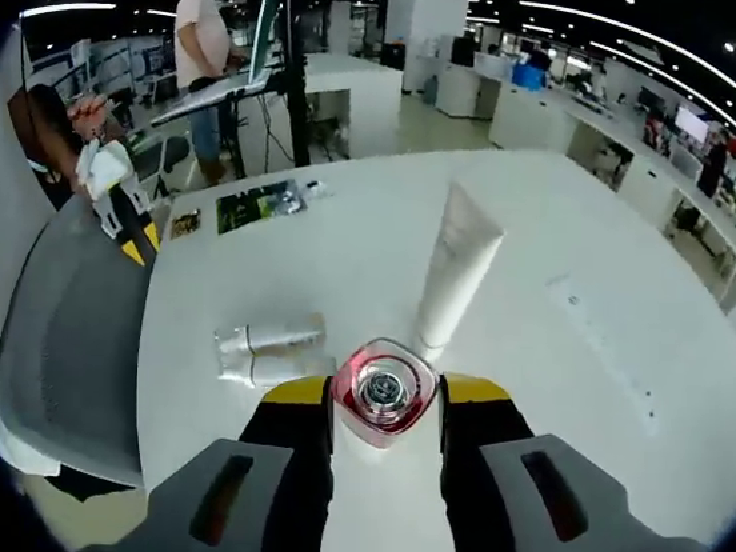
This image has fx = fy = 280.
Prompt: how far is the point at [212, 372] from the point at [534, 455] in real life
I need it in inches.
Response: Approx. 12.0 inches

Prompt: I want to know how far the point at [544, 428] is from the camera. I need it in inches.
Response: Approx. 8.7 inches

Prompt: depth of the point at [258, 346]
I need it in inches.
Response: Approx. 10.4 inches

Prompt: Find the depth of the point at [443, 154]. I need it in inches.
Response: Approx. 25.0 inches

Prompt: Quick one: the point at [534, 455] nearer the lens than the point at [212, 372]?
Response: Yes

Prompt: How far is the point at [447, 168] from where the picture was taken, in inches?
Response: Approx. 22.7 inches

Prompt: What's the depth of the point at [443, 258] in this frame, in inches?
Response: Approx. 7.9 inches

